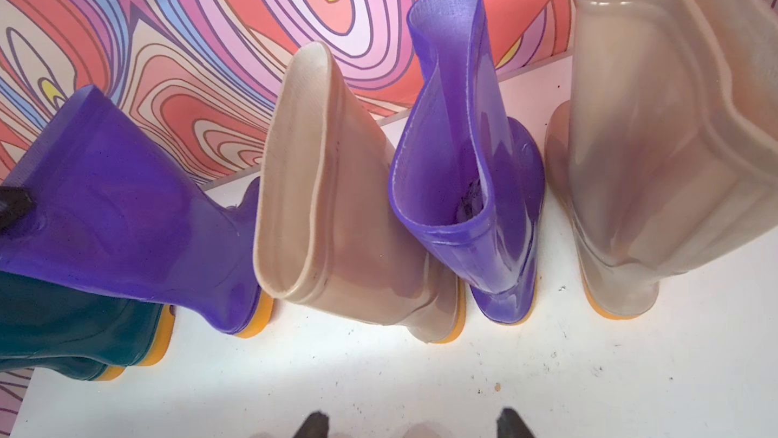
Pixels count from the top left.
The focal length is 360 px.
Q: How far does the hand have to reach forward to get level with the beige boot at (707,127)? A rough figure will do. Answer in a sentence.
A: Measured along the approach axis, the fingertips are short of the beige boot at (707,127) by 8 cm.
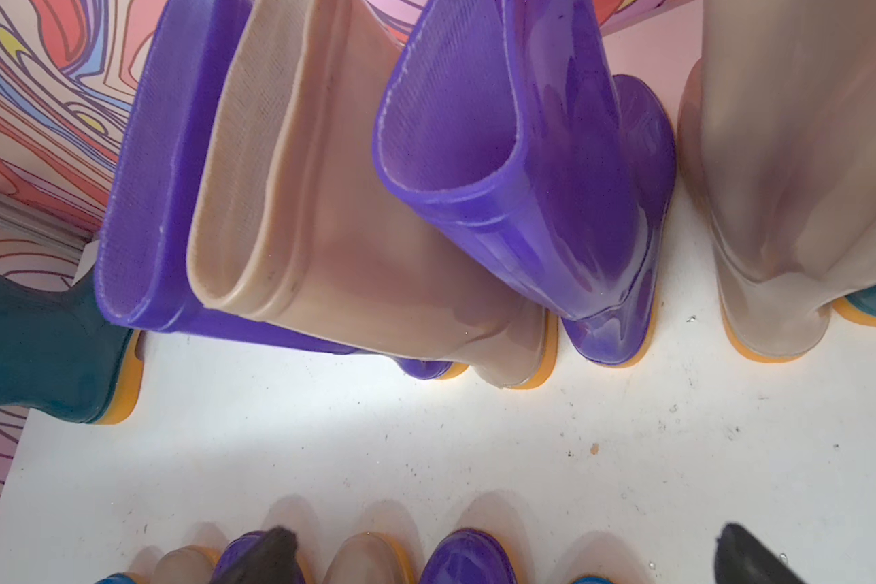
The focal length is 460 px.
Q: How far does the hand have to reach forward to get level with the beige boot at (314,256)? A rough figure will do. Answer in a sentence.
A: Measured along the approach axis, the fingertips are short of the beige boot at (314,256) by 8 cm.
